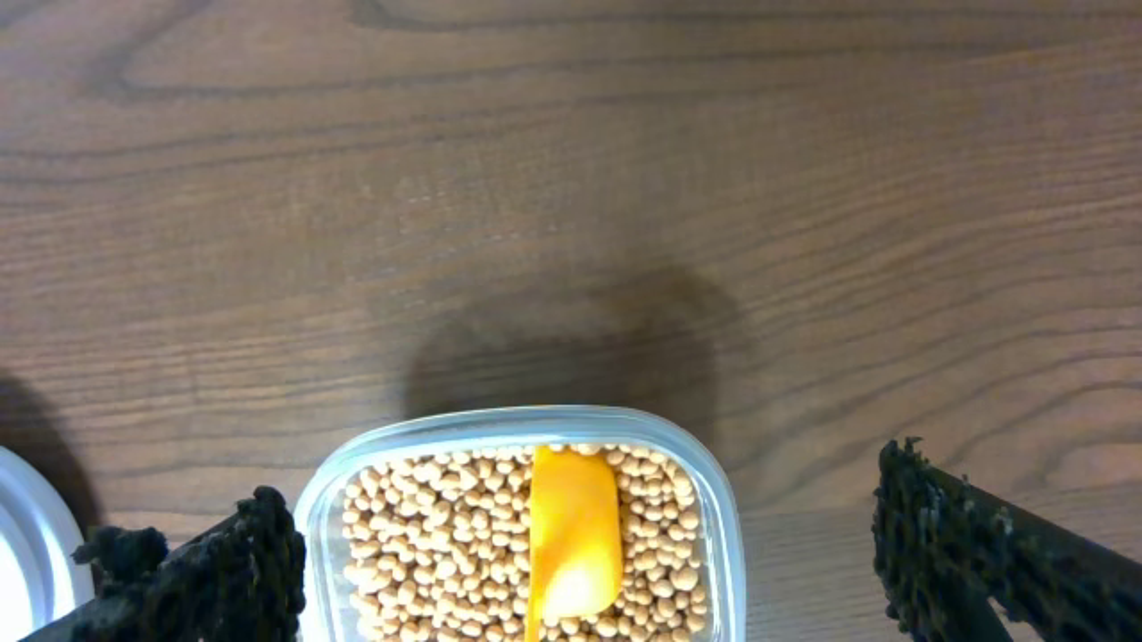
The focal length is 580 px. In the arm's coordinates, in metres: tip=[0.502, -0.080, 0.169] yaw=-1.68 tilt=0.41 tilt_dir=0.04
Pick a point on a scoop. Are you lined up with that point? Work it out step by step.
Scoop: at (577, 541)
Going straight down, the gripper lands at: (587, 408)
Error right in the image ≈ -0.003 m
Error up in the image ≈ -0.048 m
Image right, in the arm's axes = (cos(yaw), sin(yaw)) = (cos(-1.68), sin(-1.68)) = (-0.109, -0.994)
Image up, in the arm's axes = (-sin(yaw), cos(yaw)) = (0.994, -0.109)
Move = error right · image right + error up · image up = -0.003 · (-0.109, -0.994) + (-0.048) · (0.994, -0.109) = (-0.047, 0.008) m
New position = tip + move = (0.502, -0.080) + (-0.047, 0.008) = (0.455, -0.072) m
Distance to move = √((-0.047)² + 0.008²) = 0.048 m
Lined up (within 0.02 m)? 0.048 ≥ 0.02, so no
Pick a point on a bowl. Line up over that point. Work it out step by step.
Bowl: at (545, 425)
Going straight down, the gripper lands at: (587, 408)
Error right in the image ≈ -0.015 m
Error up in the image ≈ -0.007 m
Image right, in the arm's axes = (cos(yaw), sin(yaw)) = (cos(-1.68), sin(-1.68)) = (-0.109, -0.994)
Image up, in the arm's axes = (-sin(yaw), cos(yaw)) = (0.994, -0.109)
Move = error right · image right + error up · image up = -0.015 · (-0.109, -0.994) + (-0.007) · (0.994, -0.109) = (-0.005, 0.016) m
New position = tip + move = (0.502, -0.080) + (-0.005, 0.016) = (0.497, -0.064) m
Distance to move = √((-0.005)² + 0.016²) = 0.017 m
Lined up already (within 0.02 m)? 0.017 < 0.02, so yes
